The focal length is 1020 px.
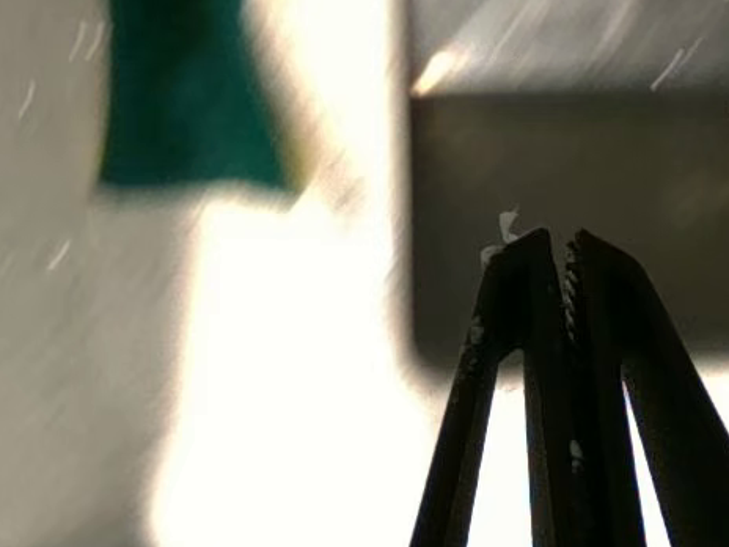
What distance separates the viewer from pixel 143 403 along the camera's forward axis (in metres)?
0.334

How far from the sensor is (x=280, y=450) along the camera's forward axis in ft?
1.140

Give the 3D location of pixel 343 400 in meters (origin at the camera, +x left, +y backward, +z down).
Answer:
(0.006, -0.336, 0.042)

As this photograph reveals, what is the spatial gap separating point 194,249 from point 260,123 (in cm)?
4.6

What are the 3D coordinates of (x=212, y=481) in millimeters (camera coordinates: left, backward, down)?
(51, -354, 72)

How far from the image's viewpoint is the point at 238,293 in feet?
1.022

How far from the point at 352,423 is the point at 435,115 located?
0.173 m

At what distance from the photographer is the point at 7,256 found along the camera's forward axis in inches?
11.89

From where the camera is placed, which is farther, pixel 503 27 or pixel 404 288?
pixel 503 27

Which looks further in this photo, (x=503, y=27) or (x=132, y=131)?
(x=503, y=27)

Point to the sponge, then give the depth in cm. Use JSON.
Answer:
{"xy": [179, 33], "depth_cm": 26.6}

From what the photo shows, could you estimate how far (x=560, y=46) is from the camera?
48.1 centimetres

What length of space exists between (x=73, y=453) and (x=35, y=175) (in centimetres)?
10.2

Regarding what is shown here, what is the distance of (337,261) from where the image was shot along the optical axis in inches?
12.08

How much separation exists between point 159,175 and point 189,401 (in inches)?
3.32

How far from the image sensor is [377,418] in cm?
34.1

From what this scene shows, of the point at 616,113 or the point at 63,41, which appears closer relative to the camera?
the point at 63,41

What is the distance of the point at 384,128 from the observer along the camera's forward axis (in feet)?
0.933
